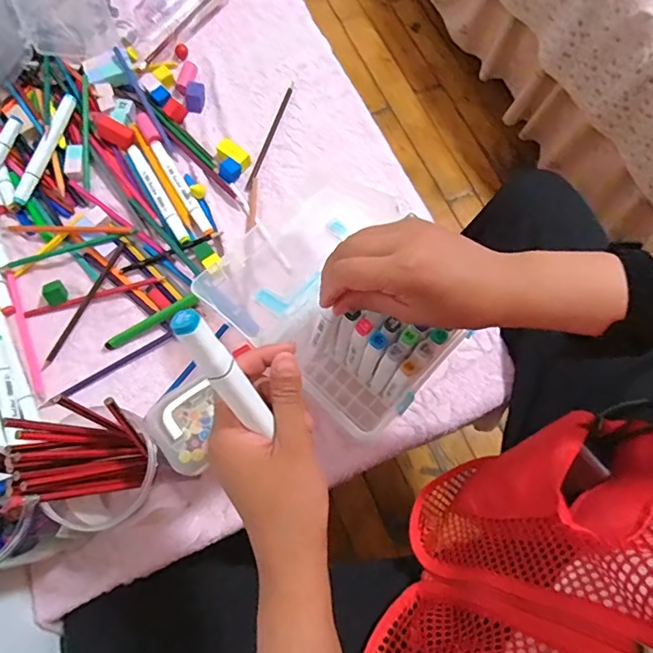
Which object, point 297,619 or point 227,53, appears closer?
point 297,619

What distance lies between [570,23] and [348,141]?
0.557 metres

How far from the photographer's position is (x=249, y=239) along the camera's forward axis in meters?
0.608

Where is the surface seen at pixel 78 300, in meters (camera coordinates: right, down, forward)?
(-0.292, -0.031, 0.589)

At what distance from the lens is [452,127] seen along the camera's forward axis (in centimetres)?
122.4

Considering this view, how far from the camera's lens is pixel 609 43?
847mm

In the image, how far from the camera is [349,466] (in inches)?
20.99

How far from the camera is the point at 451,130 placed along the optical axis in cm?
122.4

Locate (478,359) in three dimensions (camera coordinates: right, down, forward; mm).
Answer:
(174, 38, 573)

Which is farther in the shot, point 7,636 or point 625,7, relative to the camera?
point 625,7

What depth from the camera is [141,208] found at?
62.0cm

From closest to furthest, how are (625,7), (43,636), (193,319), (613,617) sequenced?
1. (193,319)
2. (613,617)
3. (43,636)
4. (625,7)

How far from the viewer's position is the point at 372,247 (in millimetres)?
332

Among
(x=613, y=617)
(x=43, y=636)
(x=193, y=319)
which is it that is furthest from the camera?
(x=43, y=636)

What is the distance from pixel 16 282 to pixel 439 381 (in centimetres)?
51.0

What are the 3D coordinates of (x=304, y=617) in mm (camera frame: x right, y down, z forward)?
(-12, 157, 270)

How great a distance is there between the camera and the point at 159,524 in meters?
0.514

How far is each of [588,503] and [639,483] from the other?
0.040 metres

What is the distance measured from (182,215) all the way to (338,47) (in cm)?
92.9

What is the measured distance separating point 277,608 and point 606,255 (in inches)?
11.97

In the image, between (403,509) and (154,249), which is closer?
(154,249)

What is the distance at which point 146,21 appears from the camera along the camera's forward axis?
27.52 inches

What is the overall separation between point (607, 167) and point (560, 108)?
14.7 centimetres
